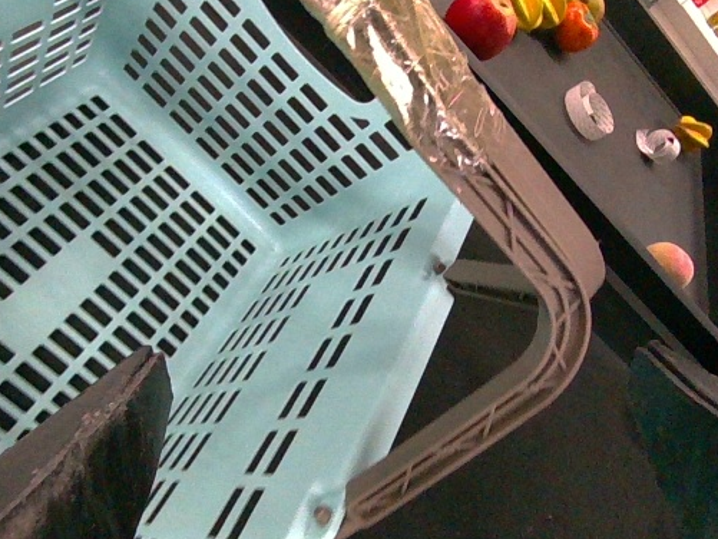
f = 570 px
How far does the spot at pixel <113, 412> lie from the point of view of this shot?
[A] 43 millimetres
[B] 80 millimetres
B
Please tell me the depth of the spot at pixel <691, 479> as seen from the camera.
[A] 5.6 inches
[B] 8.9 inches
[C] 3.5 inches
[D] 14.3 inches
C
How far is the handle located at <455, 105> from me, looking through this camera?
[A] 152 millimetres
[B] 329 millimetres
A
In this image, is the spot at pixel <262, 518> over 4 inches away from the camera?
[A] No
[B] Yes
B
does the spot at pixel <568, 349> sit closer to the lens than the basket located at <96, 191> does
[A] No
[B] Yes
B
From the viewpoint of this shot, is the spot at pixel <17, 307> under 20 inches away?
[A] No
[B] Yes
B
